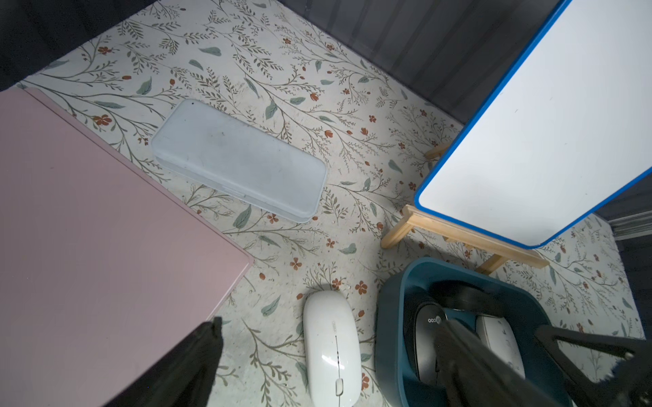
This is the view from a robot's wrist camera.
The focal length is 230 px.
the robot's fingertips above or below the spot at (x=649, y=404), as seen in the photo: above
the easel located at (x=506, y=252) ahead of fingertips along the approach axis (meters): 0.178
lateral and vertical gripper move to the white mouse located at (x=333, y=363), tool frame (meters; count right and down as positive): (0.008, 0.154)
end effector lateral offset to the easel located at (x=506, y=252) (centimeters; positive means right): 23.7
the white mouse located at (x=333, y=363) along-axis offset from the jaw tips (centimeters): 7.6
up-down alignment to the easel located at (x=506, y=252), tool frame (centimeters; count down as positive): 10.1
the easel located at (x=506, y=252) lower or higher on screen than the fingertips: higher
